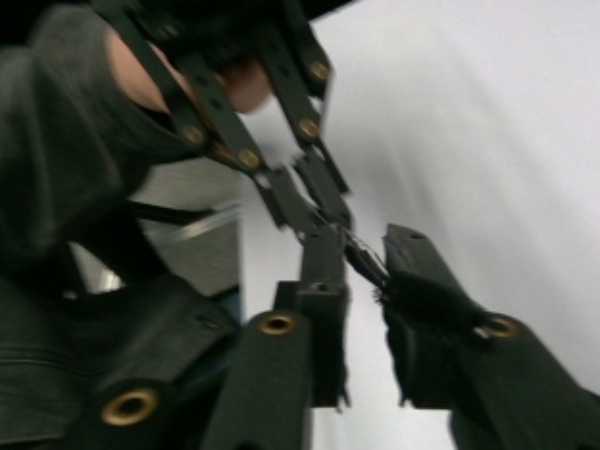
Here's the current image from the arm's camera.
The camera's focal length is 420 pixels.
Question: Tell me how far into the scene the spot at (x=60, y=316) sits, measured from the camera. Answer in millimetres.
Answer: 364 millimetres

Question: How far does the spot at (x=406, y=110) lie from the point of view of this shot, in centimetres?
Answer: 31.4 centimetres

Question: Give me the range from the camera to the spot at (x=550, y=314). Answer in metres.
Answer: 0.185 metres

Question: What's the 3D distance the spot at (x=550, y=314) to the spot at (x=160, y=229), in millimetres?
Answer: 1393 millimetres

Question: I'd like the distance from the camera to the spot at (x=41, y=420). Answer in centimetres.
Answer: 27.7 centimetres

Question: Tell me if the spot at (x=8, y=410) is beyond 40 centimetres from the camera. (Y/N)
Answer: N

